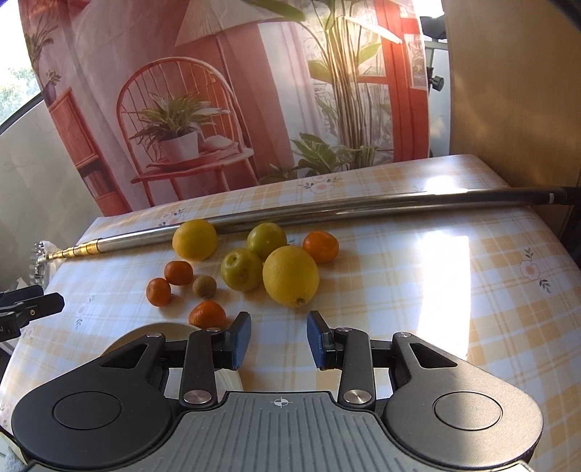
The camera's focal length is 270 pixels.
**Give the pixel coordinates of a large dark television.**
large dark television not found

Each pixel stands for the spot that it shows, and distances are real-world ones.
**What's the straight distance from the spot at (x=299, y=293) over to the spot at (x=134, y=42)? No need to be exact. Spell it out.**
eighty centimetres

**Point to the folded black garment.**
not visible

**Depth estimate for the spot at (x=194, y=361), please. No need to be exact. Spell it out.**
seven centimetres

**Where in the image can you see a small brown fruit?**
(x=204, y=285)

